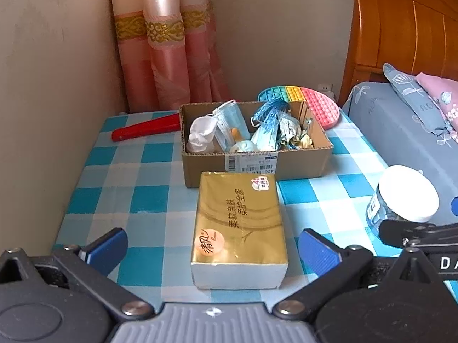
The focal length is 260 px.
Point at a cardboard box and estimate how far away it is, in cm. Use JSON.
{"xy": [291, 164], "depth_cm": 38.4}
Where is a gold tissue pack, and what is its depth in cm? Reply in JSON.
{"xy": [238, 245], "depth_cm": 25.2}
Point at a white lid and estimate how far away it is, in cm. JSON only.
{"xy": [407, 193], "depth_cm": 28.0}
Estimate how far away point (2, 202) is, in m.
0.220
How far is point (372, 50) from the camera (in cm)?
94.0
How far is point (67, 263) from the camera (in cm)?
7.8
